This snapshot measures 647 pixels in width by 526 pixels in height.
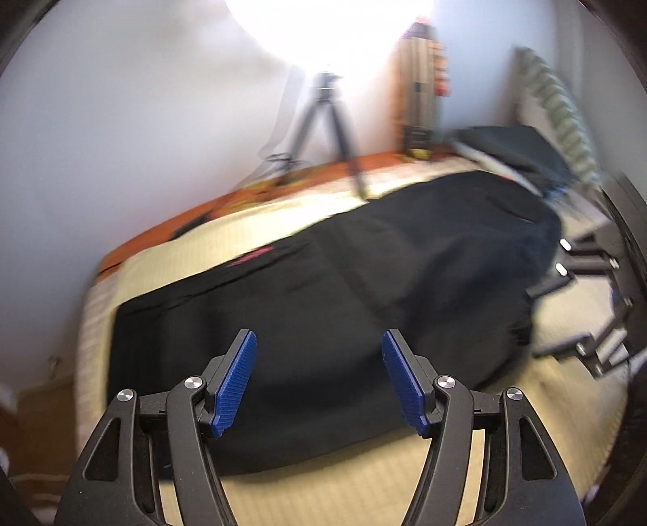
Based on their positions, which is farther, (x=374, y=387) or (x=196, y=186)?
(x=196, y=186)

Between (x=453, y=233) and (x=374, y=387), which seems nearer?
(x=374, y=387)

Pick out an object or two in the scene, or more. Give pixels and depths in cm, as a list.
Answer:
- cream striped bed cover (364, 477): 12.5 cm

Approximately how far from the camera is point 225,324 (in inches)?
8.57

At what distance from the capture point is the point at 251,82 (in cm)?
29.4

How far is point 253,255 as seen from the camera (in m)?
0.278

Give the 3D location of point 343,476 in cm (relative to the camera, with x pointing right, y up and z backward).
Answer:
(1.7, -14.3, -12.6)

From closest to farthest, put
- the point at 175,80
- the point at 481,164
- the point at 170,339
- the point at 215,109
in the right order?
the point at 170,339
the point at 175,80
the point at 215,109
the point at 481,164

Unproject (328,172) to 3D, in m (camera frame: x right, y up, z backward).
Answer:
(0.017, 0.174, -0.429)

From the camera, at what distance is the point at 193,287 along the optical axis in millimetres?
253

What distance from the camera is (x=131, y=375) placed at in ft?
0.598

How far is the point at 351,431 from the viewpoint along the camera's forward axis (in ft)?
0.484

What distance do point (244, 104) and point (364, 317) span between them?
1.163 feet

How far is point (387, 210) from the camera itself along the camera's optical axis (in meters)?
0.314

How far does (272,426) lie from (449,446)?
0.148m

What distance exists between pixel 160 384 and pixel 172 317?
75 mm

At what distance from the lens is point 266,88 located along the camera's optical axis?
0.311 metres

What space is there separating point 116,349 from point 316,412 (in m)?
0.234
